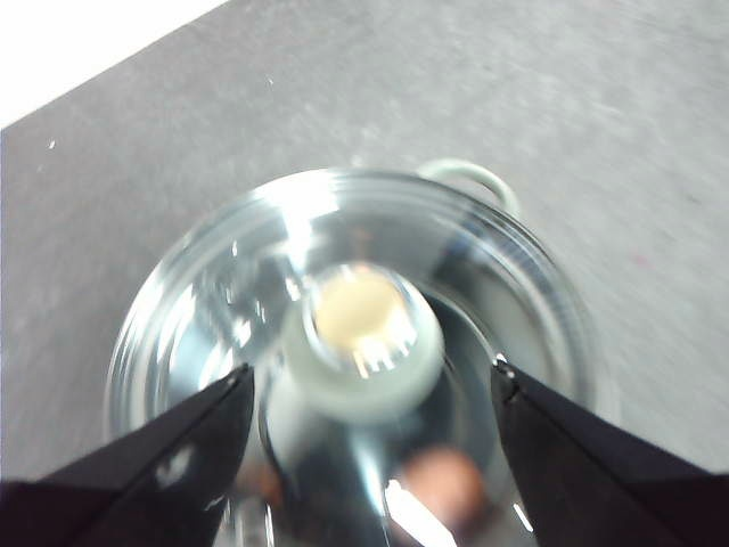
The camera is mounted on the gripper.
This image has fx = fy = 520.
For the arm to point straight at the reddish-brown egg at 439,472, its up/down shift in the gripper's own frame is 5.6 in down.
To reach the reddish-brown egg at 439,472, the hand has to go right.
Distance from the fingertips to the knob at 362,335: 2.9 in.
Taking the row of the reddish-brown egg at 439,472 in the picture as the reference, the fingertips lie above it.
